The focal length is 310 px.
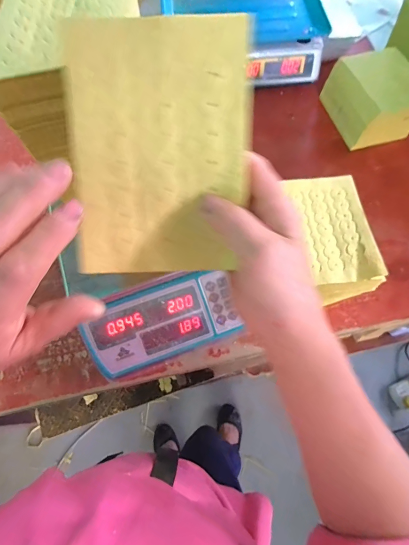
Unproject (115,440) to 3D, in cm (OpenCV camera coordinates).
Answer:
(-34.1, 64.6, 120.9)

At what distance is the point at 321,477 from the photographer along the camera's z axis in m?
0.274

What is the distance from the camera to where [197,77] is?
0.201 meters

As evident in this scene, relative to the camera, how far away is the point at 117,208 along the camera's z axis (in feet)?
0.734

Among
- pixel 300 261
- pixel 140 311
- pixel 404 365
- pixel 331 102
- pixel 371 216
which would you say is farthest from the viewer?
pixel 404 365

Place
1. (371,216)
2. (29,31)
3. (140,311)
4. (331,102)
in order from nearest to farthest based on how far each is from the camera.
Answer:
(29,31)
(140,311)
(371,216)
(331,102)

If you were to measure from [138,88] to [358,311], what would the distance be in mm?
442

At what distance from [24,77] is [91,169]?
0.099 m

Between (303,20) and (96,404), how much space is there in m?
1.096

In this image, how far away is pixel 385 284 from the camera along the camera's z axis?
20.04 inches

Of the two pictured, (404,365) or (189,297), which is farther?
(404,365)

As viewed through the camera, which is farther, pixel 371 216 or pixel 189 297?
pixel 371 216

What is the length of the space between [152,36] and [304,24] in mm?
606

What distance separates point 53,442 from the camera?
1.196 meters

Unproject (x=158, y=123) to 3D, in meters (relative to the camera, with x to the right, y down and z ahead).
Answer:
(-0.032, -0.101, 0.210)

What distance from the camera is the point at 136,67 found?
20.1 centimetres

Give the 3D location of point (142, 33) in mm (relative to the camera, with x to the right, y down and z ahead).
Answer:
(-38, -150, 193)

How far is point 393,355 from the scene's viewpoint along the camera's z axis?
4.163 feet

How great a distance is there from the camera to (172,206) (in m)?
0.225

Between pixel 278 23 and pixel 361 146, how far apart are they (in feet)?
1.002

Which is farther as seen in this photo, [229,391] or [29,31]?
[229,391]

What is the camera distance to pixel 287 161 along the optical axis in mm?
601

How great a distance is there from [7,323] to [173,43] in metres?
0.196
